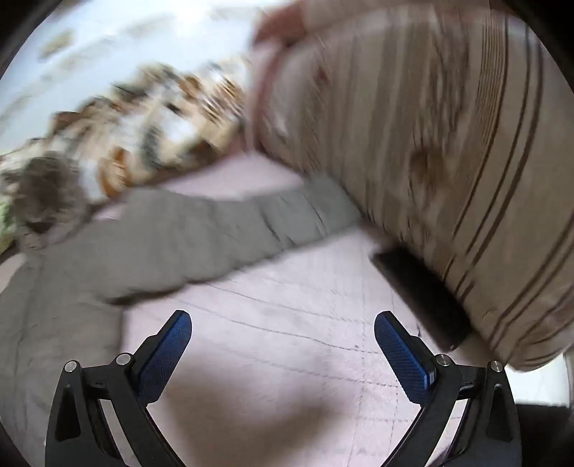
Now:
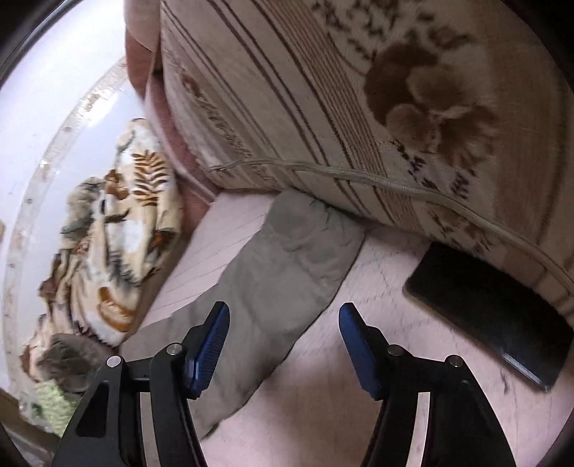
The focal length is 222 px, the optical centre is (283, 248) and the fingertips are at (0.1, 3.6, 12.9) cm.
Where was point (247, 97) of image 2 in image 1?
[356, 114]
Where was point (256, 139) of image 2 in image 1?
[335, 136]
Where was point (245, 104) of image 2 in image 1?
[352, 116]
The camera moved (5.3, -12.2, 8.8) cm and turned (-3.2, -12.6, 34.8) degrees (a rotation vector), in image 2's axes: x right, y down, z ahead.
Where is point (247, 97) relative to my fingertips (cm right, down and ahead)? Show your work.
In image 1: (356, 114)
Lens distortion: noticeable, but triangulation still works here
Corrected for the turn = (356, 114) rotated by (3.2, 12.6, -34.8) degrees = (309, 54)
Disparity in x = 309 - 247 = 62 px
Pixels from centre = 309 - 283 = 26 px
Depth = (focal length · move right - pixels from centre · move ahead) / disparity = (222 · 5.3 - 26 · 8.8) / 62 = (1176.6 - 228.8) / 62 = 947.8 / 62 = 15.3 cm
Right of the camera ≈ -3.0 cm
Down from the camera ≈ -12.7 cm
From the fingertips = (right, down, depth) - fingertips = (-3.0, -12.7, 15.3) - (0.1, 3.6, 12.9) = (-3.1, -16.3, 2.4) cm
Between the fingers? no
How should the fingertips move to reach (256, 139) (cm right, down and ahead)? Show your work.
In image 1: (335, 136)
Lens distortion: too large to triangulate
Depth by eye ≈ 20.6 cm
Right of the camera ≈ -2.8 cm
Down from the camera ≈ -11.1 cm
From the fingertips = (right, down, depth) - fingertips = (-2.8, -11.1, 20.6) - (0.1, 3.6, 12.9) = (-2.9, -14.7, 7.7) cm
Between the fingers? no
